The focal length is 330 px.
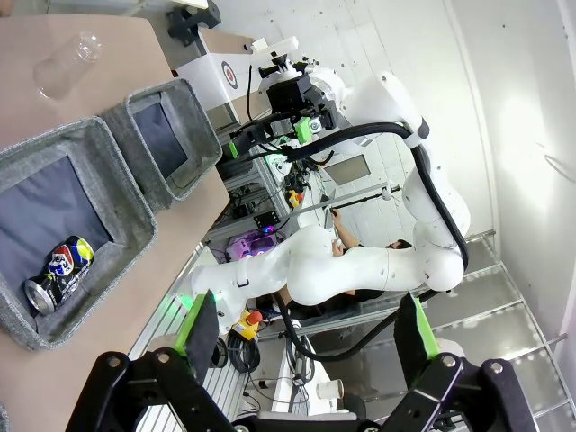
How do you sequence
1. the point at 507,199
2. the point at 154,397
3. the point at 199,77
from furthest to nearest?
the point at 507,199 → the point at 199,77 → the point at 154,397

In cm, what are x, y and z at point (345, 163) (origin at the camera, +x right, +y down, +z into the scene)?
(45.9, -48.9, 276.0)

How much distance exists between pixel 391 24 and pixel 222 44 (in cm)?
196.4

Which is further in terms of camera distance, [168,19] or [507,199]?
[507,199]

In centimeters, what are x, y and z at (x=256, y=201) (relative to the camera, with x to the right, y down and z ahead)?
(-24.3, -13.4, 227.8)

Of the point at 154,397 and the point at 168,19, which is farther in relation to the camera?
the point at 168,19

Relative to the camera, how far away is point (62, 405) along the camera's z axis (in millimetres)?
303

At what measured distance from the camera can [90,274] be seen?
1.389ft

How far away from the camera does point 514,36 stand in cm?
176.9

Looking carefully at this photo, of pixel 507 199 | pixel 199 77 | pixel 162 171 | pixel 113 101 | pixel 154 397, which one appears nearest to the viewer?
pixel 154 397

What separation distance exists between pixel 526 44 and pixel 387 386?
2960 mm

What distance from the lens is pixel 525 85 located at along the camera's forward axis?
6.350 ft

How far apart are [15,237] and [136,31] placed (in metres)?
0.626

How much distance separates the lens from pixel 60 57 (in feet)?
1.262

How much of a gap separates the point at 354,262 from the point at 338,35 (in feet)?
9.619

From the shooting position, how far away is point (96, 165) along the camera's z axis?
0.466 meters

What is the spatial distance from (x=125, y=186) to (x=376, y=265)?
0.576m

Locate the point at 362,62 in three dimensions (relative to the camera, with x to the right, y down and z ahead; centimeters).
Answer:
(72.1, -161.3, 303.4)

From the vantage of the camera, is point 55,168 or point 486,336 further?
point 486,336

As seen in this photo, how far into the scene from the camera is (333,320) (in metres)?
2.718

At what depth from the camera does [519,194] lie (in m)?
2.687

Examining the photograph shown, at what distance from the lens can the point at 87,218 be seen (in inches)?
17.70

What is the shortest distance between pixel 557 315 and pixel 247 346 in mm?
2765
